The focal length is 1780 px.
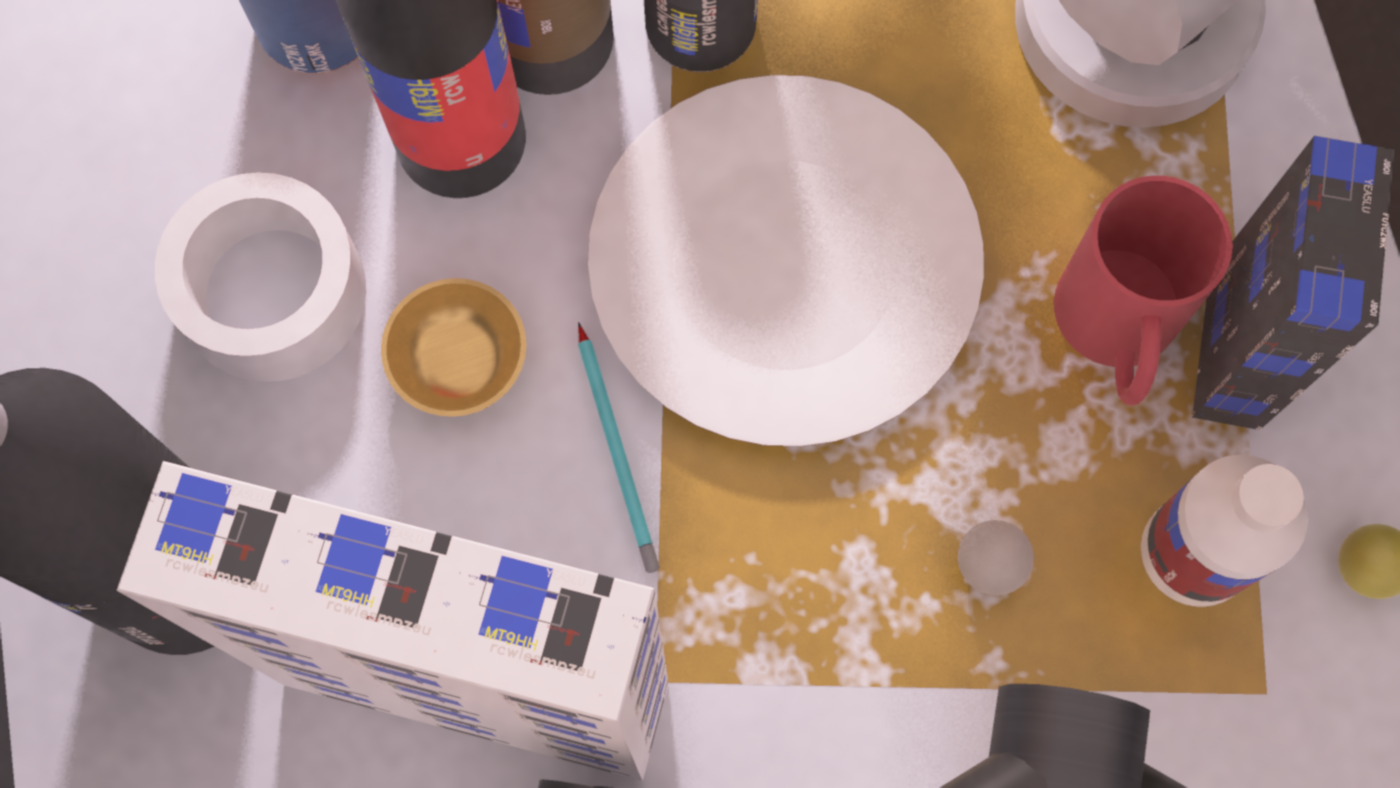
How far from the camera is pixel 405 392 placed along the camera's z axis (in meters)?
0.97

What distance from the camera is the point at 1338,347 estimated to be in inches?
33.30

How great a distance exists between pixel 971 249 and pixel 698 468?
19.6cm

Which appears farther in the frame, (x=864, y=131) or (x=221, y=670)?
(x=864, y=131)

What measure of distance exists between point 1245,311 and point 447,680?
465 mm

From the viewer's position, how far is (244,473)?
3.210ft

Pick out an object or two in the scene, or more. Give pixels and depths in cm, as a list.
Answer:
- box (1297, 284): 81.8 cm
- ball (995, 557): 92.4 cm

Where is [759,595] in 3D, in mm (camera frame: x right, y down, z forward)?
(32, 109, 958)

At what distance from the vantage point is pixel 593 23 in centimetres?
99.0

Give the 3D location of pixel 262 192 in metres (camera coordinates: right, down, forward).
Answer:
(-0.240, -0.110, 0.974)

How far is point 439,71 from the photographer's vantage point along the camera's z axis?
87.6 centimetres

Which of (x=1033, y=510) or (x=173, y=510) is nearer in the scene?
(x=173, y=510)

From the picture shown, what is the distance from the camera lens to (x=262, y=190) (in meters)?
0.97

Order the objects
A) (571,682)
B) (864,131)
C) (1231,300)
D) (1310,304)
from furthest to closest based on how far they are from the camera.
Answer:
(864,131), (1231,300), (1310,304), (571,682)

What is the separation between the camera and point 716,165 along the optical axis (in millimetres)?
1023

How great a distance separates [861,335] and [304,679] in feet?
1.17

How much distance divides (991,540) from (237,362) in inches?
16.29

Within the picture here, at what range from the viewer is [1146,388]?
3.008 feet
